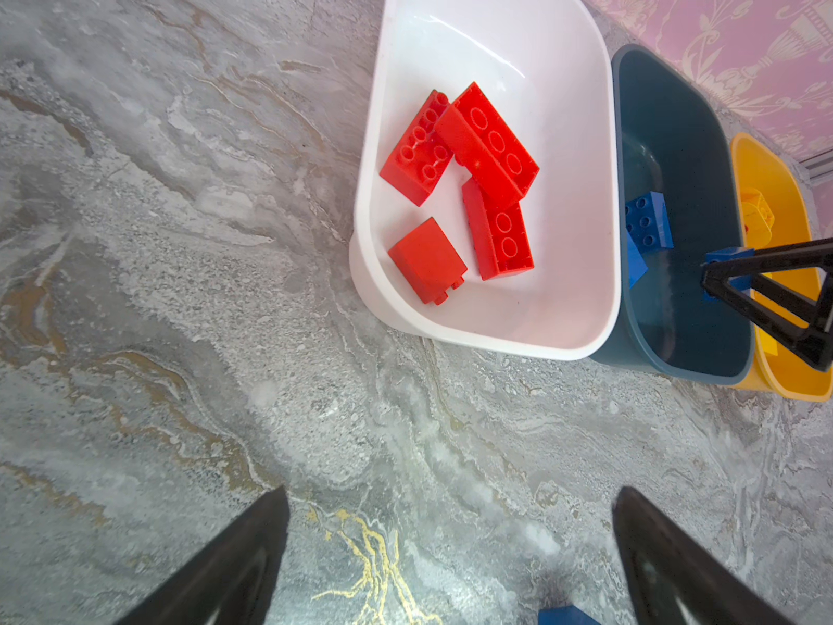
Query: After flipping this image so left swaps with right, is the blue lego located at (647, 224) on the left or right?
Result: Left
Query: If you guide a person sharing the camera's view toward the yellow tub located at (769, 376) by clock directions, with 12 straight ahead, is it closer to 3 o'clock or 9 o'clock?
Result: 3 o'clock
